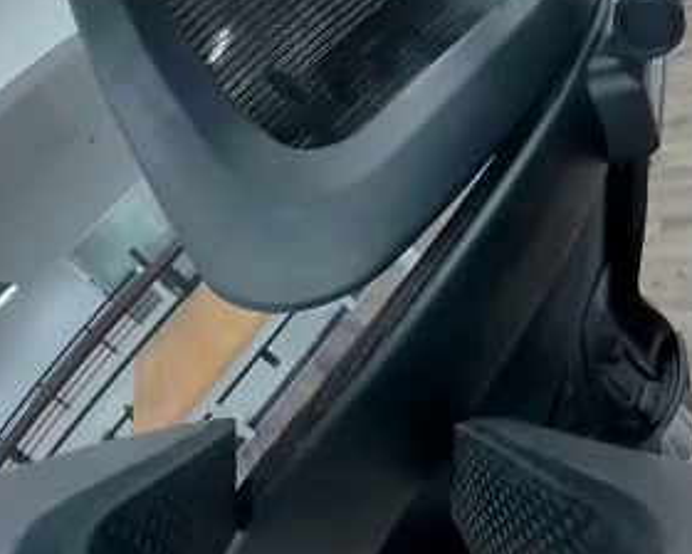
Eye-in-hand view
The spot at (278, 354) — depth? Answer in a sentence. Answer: The spot at (278, 354) is at a depth of 7.2 feet.
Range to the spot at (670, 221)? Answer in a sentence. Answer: The z-distance from the camera to the spot at (670, 221) is 3.7 feet.
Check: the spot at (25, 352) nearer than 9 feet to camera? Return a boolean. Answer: False
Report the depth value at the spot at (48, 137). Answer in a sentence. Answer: In this image, the depth of the spot at (48, 137) is roughly 13.2 feet.
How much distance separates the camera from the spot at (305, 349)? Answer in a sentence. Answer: From where the picture was taken, the spot at (305, 349) is about 7.1 feet away.
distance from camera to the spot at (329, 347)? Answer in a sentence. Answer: Measured from the camera, the spot at (329, 347) is 7.1 feet away.
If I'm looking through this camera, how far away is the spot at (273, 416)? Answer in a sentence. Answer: In this image, the depth of the spot at (273, 416) is roughly 6.7 feet.
